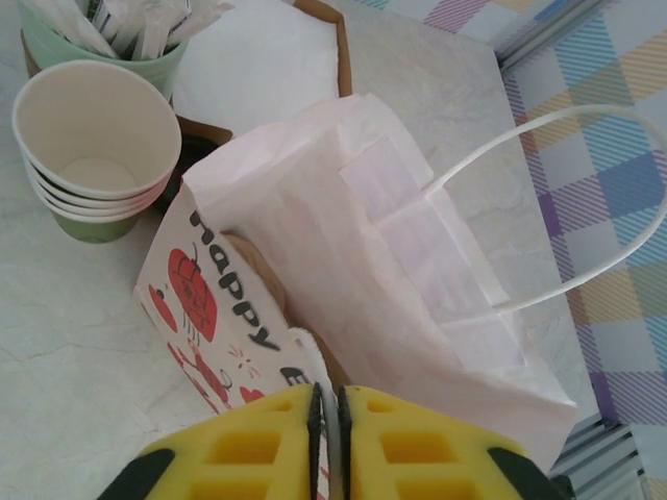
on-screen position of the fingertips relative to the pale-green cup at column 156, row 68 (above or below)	below
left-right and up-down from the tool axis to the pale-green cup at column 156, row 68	left by 117 mm and up by 63 mm
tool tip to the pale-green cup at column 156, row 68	272 mm
